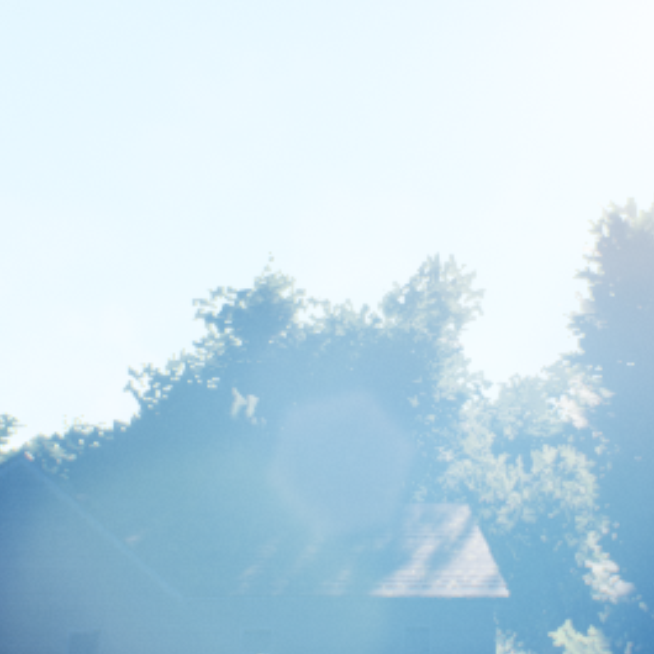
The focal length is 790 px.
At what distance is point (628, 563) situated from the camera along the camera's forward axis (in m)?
16.3

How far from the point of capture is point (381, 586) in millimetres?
25409

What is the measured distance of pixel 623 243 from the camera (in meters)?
19.3

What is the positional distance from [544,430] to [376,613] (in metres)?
39.8

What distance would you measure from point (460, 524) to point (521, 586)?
139ft

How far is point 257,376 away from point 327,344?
4.92 m

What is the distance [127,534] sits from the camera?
28289 millimetres

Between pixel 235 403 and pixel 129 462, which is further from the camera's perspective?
pixel 129 462

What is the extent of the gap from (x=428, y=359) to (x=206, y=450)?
526 inches

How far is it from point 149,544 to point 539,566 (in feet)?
147

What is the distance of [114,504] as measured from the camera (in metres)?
30.5

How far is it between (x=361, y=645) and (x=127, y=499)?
11250 mm

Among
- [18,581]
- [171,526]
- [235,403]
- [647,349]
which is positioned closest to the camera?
[647,349]

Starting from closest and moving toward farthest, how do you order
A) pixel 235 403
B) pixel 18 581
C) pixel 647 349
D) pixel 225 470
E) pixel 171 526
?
1. pixel 647 349
2. pixel 18 581
3. pixel 171 526
4. pixel 235 403
5. pixel 225 470

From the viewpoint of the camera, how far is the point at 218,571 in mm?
26047

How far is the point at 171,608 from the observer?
24713 mm

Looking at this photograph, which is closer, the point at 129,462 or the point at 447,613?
the point at 447,613

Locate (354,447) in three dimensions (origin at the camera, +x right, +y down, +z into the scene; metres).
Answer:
(1.49, 6.13, 38.49)

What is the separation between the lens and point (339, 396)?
4394 centimetres

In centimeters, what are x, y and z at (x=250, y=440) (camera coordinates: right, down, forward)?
(-316, 518, 3506)

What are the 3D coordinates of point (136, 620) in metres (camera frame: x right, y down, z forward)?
(-5.62, 9.06, 24.52)

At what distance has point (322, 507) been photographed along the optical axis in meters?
30.9

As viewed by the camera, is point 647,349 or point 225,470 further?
point 225,470
